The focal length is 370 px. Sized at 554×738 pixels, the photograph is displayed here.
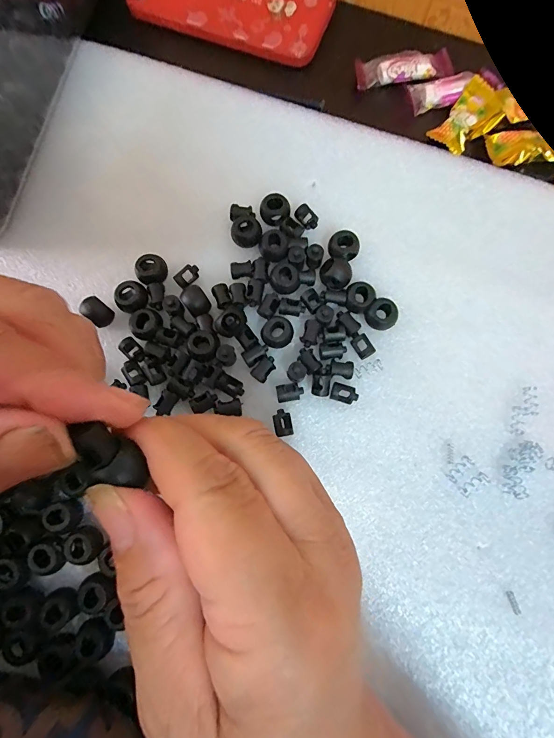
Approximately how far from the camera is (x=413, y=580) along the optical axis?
192 mm

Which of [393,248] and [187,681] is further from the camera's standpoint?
[393,248]

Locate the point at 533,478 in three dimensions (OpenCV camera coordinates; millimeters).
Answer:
(135, 58, 197)

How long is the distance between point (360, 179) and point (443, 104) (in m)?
0.082

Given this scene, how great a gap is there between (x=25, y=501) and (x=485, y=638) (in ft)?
0.782

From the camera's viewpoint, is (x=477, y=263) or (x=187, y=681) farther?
(x=477, y=263)

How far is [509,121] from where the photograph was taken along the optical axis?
0.245 m

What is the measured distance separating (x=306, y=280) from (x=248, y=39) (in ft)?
0.613

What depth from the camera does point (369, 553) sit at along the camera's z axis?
19.4cm

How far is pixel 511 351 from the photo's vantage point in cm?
21.8

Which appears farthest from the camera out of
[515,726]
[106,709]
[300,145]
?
[300,145]

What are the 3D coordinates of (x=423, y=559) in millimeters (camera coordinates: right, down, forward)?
(76, 98, 193)

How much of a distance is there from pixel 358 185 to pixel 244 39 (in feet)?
0.448

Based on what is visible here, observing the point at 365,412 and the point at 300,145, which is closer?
the point at 365,412

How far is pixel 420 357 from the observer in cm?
21.7

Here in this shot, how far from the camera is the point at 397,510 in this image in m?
0.198

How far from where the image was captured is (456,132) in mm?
241

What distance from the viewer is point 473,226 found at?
232mm

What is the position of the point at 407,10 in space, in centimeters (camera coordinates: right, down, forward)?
(9.3, -25.7, 26.8)

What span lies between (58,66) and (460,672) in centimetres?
42.3

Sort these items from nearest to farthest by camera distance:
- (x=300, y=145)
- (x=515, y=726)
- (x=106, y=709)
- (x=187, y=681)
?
(x=187, y=681) → (x=106, y=709) → (x=515, y=726) → (x=300, y=145)

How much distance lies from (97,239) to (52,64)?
12.4 centimetres

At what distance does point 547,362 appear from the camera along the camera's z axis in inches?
8.49
